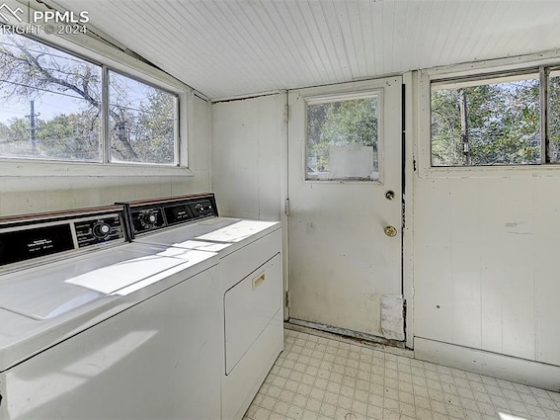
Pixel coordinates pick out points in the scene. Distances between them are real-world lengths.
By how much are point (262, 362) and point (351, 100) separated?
192cm

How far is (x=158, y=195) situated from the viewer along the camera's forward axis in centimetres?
201

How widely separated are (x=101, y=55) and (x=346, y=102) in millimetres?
1606

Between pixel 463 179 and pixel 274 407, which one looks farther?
pixel 463 179

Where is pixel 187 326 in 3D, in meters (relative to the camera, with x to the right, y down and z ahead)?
(-0.34, 0.42, 1.04)

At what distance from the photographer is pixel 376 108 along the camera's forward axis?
2.09 m

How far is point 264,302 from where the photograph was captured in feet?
5.65

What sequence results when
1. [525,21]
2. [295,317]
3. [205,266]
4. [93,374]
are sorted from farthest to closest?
[295,317] > [525,21] > [205,266] > [93,374]

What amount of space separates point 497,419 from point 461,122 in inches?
68.3

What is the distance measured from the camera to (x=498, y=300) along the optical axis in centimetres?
181

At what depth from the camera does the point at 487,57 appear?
5.74 ft

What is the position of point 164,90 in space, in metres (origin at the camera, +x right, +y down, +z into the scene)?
(-0.85, -0.88, 2.10)

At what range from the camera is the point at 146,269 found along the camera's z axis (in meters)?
1.01

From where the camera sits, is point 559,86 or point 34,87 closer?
point 34,87

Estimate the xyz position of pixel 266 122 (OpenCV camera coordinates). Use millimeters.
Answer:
(-116, -734, 2389)

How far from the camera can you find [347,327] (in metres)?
2.22

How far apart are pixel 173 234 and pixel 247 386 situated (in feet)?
2.99

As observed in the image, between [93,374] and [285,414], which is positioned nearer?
[93,374]

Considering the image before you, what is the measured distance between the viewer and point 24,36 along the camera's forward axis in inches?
50.2

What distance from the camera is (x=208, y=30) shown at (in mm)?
1465

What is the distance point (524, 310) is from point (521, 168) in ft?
2.86

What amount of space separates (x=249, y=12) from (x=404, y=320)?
83.9 inches

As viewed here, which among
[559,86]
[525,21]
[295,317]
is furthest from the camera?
[295,317]
